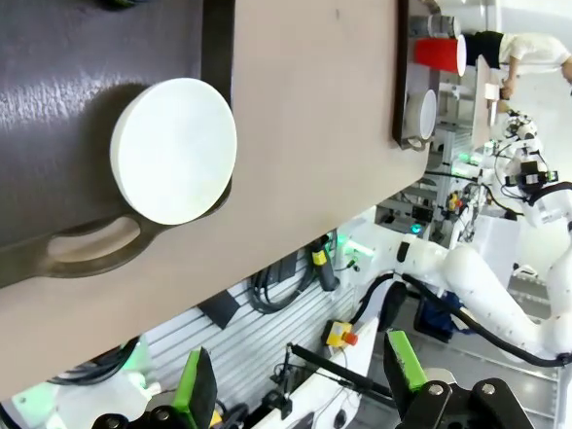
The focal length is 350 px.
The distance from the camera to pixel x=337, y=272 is 1.02 m.
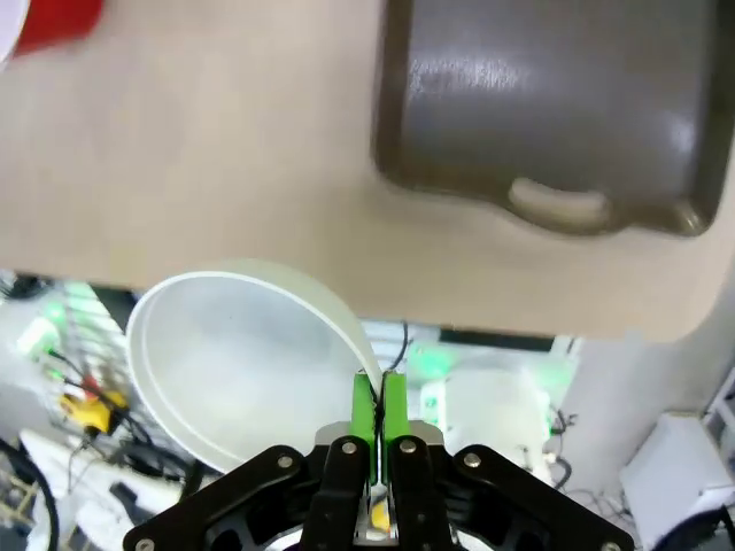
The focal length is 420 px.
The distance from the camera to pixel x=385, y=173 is 0.27 m.
